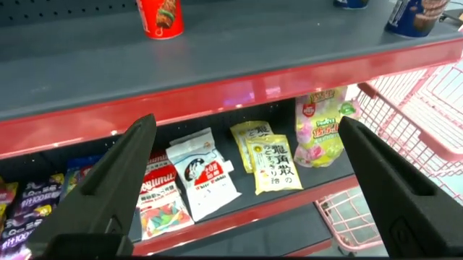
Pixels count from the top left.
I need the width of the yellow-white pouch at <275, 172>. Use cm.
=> 12.3cm
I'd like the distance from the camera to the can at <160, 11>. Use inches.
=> 14.0in
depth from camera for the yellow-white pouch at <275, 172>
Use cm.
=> 66.7cm
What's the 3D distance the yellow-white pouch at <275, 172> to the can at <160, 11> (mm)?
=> 488mm
